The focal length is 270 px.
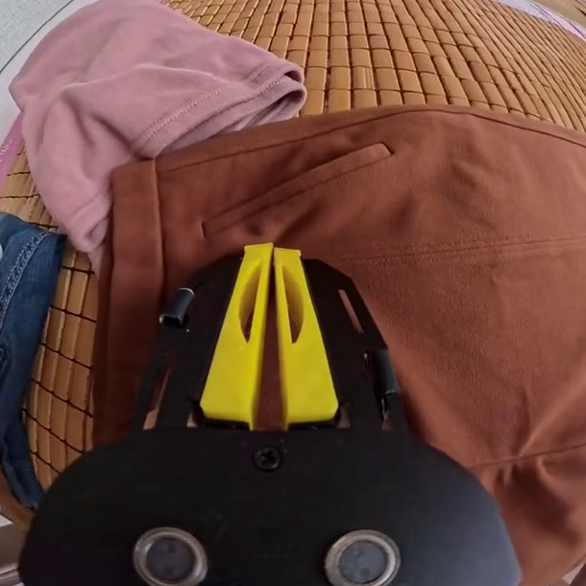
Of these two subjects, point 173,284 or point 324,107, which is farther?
point 324,107

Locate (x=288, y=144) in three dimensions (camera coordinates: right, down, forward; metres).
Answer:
(-0.002, -0.098, 0.161)

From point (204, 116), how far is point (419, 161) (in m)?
0.151

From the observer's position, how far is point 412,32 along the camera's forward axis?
0.205 metres

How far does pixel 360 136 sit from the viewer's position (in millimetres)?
159

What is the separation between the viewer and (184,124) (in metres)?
0.150

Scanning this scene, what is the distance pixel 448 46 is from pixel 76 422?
1.747 feet

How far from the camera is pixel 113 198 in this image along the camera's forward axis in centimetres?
15.6

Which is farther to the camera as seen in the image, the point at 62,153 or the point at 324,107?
the point at 324,107

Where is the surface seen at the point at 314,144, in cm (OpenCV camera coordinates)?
(1.5, -9.7, 16.0)

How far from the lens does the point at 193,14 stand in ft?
0.861

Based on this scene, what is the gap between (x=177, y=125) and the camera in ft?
0.489

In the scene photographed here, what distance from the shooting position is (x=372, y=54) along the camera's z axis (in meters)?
0.202

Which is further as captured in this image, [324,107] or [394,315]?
[324,107]

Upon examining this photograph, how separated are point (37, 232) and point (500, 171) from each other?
0.368m

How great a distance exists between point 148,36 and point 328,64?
18.0 centimetres

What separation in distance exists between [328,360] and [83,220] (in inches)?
7.15

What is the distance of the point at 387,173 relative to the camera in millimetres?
152

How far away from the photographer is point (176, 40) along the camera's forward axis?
15.5 cm

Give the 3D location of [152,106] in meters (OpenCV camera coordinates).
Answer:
(-0.099, -0.127, 0.142)

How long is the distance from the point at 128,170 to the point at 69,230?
61mm
